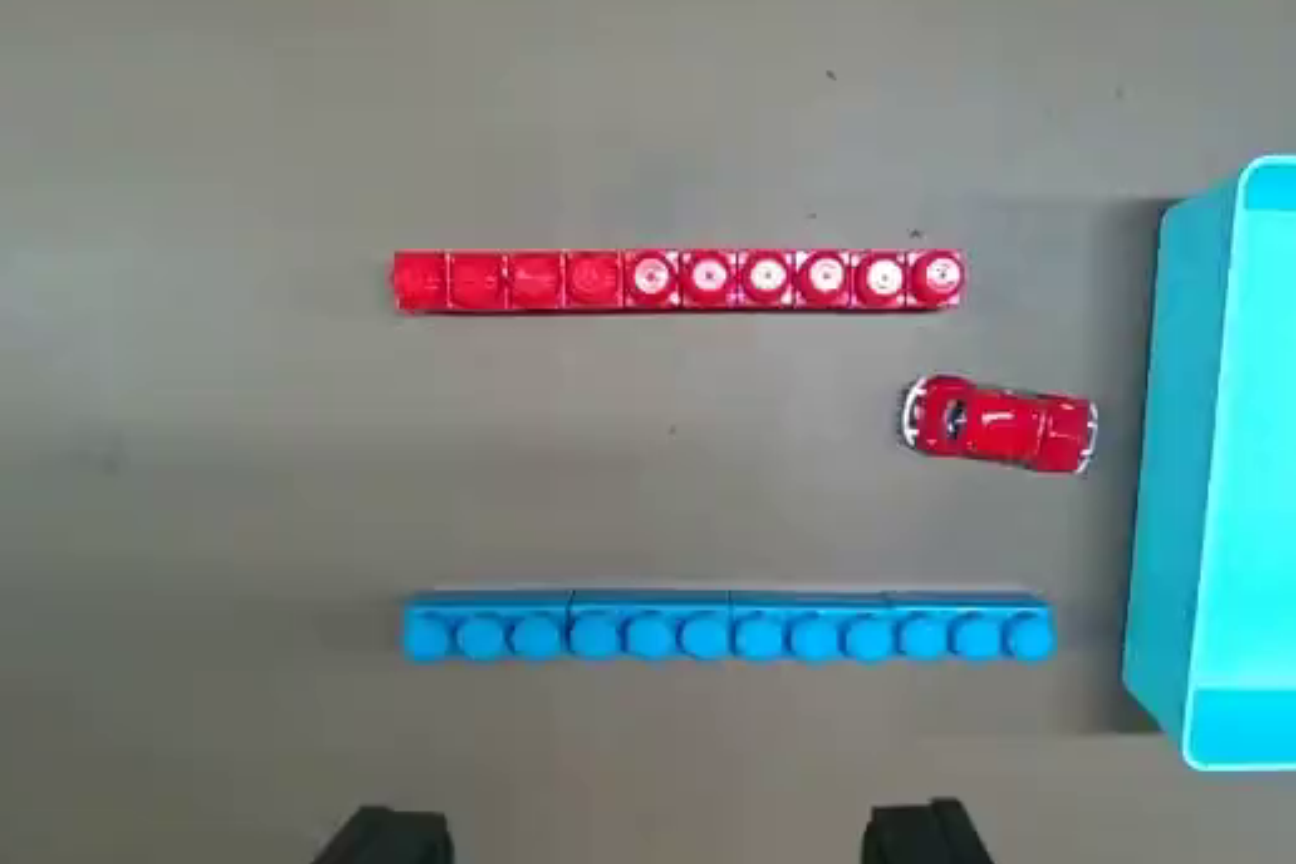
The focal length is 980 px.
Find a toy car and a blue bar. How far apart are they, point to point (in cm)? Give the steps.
Toy car: at (1000, 425), depth ~ 56.3 cm
Blue bar: at (729, 634), depth ~ 57.2 cm
Offset in the image plane ~ 19.9 cm
Depth offset = 57.2 - 56.3 = 0.9 cm
Total distance = sqrt(offset in the image plane**2 + depth offset**2) = sqrt(19.9**2 + 0.9**2) = 19.9 cm
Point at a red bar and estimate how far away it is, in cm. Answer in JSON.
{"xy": [676, 280], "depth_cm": 52.8}
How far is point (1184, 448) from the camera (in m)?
0.532
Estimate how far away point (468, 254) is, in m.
0.519
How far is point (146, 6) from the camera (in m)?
0.534
